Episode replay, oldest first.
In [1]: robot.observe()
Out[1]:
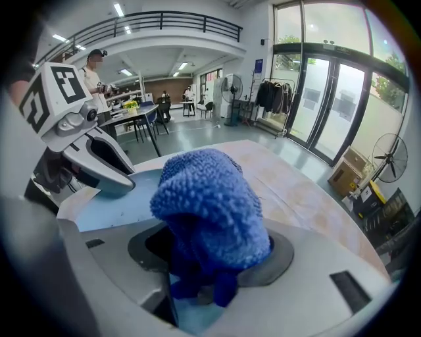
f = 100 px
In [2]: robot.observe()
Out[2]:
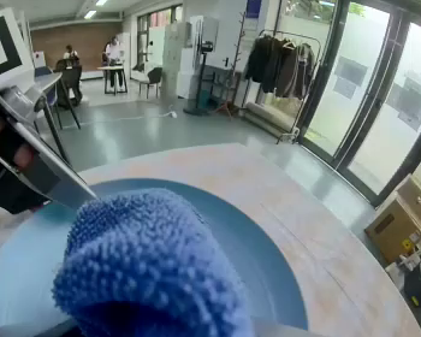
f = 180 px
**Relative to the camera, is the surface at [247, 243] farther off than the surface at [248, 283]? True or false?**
True.

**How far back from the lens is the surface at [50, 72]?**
1.55 m.

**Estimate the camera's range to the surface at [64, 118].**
2.22 m.

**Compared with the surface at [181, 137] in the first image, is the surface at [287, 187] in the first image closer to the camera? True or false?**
True.

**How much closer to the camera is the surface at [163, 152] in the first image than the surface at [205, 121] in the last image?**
1.23 m.

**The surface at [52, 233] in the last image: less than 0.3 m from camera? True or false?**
True.

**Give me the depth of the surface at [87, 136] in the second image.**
1.85 m.

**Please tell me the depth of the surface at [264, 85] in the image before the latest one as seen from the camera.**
1.97 m.

